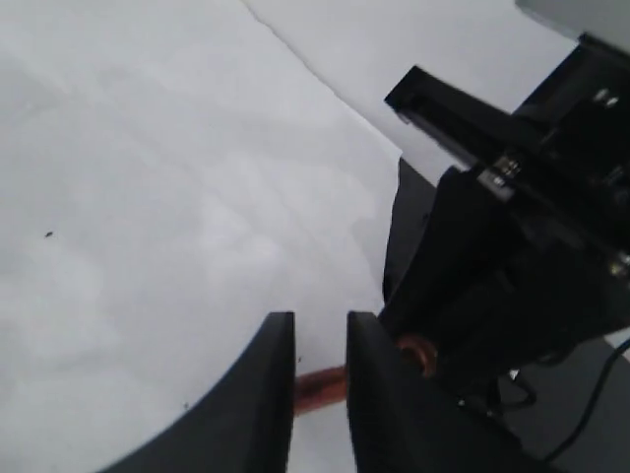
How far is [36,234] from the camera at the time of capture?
10.21 inches

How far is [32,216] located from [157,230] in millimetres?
71

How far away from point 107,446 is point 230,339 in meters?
0.09

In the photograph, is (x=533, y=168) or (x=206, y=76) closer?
(x=533, y=168)

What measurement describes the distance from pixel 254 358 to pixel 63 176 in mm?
247

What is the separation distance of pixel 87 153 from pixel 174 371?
15.0 centimetres

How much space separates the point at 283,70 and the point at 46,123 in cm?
32.5

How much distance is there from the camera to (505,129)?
161mm

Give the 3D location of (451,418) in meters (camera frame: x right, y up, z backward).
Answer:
(0.020, -0.030, -0.073)

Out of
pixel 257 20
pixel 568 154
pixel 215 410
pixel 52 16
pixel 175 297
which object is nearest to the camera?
pixel 215 410

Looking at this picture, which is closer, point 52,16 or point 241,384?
point 241,384

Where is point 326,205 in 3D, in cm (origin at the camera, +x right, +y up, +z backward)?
(1.0, 1.0, -46.5)

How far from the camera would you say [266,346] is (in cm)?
9.6

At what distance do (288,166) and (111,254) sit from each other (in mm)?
215

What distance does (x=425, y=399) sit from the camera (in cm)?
7.8

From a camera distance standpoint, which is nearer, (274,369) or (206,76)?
(274,369)

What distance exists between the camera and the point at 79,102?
33.3 cm

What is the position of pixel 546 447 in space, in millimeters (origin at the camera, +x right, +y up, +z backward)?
(210, -211, -446)

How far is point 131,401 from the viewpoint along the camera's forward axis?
242 mm

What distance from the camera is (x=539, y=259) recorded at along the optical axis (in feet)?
0.51

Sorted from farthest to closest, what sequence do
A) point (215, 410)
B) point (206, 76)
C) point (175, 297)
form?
point (206, 76) > point (175, 297) > point (215, 410)

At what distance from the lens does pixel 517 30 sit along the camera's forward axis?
57.5 cm

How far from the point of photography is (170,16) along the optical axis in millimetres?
481
